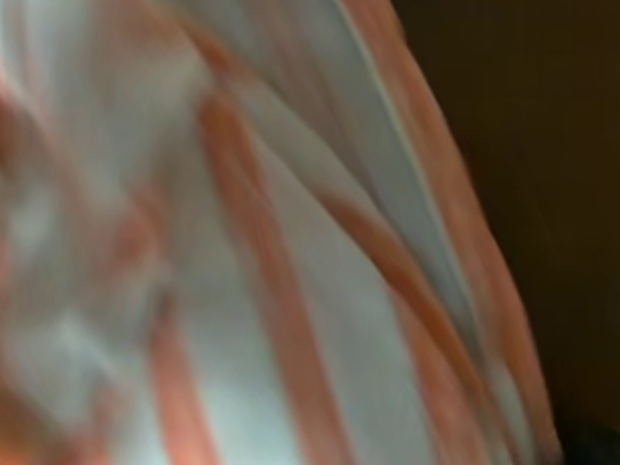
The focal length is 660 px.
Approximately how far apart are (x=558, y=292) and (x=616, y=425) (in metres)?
0.021

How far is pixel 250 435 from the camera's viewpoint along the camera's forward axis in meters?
0.094

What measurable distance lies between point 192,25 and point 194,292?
1.57 inches

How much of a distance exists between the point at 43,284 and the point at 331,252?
0.044 meters

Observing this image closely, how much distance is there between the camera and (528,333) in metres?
0.096

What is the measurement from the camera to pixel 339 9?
0.096m

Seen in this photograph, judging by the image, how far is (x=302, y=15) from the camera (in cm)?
9.6

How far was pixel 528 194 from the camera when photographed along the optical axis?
9.9 cm

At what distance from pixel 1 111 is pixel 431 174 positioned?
64 millimetres

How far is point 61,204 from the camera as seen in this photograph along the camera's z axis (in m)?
0.095

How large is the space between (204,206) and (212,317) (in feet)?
0.053

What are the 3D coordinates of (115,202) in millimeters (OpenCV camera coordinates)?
(-29, -4, 95)

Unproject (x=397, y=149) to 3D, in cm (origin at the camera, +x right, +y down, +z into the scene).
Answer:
(1.2, -1.2, 9.5)

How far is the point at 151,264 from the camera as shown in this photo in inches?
3.75

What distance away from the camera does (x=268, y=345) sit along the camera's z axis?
0.305ft

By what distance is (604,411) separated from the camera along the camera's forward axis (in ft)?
0.327

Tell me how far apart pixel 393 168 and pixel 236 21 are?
0.032 m

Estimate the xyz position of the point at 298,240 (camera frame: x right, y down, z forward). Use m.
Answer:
(-0.002, 0.001, 0.092)
